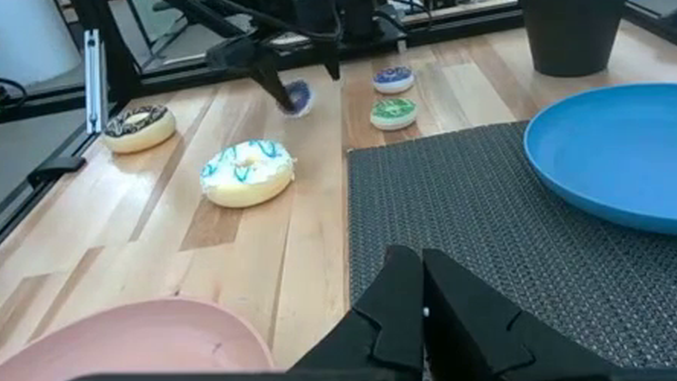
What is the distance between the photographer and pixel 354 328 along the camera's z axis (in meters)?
0.070

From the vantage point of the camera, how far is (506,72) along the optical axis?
0.589 meters

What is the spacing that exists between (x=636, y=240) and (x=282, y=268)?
0.240 m

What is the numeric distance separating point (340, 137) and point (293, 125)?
0.077 m

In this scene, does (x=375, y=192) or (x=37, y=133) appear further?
(x=37, y=133)

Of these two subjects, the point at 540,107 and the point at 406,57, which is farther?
the point at 406,57

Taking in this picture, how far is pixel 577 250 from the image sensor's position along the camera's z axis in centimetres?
31.6

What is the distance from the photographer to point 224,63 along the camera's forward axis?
1.642 feet

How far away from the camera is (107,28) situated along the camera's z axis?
2.402 ft

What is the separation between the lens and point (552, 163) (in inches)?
15.32

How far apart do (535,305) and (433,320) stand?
227mm

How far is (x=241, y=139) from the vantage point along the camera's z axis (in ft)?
1.869

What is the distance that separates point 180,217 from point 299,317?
18.4 cm

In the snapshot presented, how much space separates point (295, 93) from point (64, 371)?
376mm

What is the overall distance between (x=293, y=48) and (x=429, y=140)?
0.369 m

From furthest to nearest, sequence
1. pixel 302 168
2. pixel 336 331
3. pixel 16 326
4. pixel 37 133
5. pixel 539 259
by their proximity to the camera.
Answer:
pixel 37 133
pixel 302 168
pixel 16 326
pixel 539 259
pixel 336 331

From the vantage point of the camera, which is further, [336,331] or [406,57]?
[406,57]

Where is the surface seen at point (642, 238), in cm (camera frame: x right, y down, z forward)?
(19.8, 3.1, 31.2)

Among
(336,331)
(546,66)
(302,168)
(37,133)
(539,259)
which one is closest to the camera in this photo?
(336,331)

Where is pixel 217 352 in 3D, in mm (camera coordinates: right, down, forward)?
(-69, 94, 294)

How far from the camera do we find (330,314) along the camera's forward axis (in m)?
0.315

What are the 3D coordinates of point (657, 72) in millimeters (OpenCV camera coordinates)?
(347, -128, 516)

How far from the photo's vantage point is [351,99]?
0.608 metres
